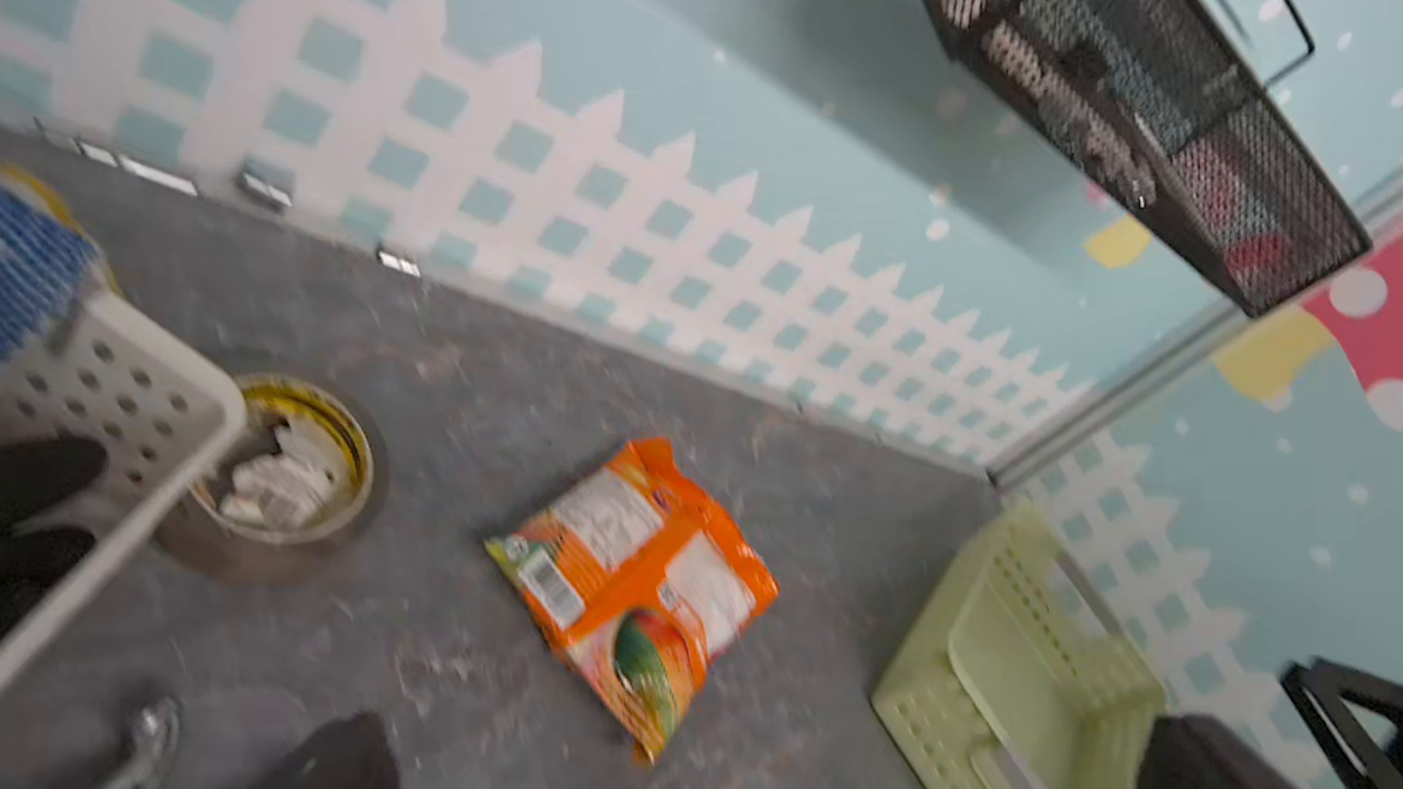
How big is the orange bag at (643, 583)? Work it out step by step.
True size ≈ 12.1 cm
Opposite edges: (568, 492), (709, 664)
Apparent size = sqrt((709 - 568)^2 + (664 - 492)^2) = 222 px
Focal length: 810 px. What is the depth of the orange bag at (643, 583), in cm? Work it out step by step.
Depth = focal length * true size / apparent size = 810 * 12.1 / 222 = 44.1 cm
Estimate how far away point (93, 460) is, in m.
0.269
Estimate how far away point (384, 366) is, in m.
0.460
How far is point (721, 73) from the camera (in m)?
0.528
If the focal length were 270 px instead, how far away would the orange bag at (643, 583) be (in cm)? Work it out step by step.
Depth = focal length * true size / apparent size = 270 * 12.1 / 222 = 14.7 cm
